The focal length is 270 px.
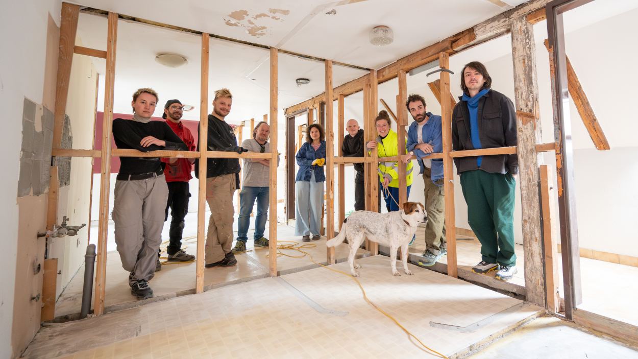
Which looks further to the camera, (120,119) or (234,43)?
(234,43)

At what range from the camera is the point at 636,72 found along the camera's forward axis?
2.29 metres

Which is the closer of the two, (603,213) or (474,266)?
(474,266)

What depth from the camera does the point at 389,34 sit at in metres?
2.36

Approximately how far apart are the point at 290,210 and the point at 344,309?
336 centimetres

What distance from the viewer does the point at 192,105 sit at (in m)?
5.21

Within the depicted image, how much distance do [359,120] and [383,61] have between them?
2.42m

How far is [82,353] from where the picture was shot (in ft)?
4.63

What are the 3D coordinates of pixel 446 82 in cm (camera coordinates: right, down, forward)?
(118, -89, 254)

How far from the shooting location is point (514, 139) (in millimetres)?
2137

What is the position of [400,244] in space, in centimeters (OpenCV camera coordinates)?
(73, 58, 245)

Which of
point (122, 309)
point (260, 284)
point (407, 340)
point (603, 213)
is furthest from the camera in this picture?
point (603, 213)

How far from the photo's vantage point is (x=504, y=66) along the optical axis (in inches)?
128

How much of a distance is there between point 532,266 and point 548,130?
211 cm

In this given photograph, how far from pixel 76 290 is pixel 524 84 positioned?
383 cm

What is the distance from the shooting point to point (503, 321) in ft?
5.56

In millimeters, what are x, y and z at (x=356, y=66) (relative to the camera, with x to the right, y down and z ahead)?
(435, -1331, 3225)

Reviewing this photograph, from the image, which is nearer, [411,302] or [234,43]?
[411,302]

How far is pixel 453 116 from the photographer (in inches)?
98.3

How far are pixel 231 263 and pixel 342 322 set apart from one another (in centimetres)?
149

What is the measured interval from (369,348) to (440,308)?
27.3 inches

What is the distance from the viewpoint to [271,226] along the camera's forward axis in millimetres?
2557

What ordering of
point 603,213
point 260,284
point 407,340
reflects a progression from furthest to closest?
point 603,213 → point 260,284 → point 407,340
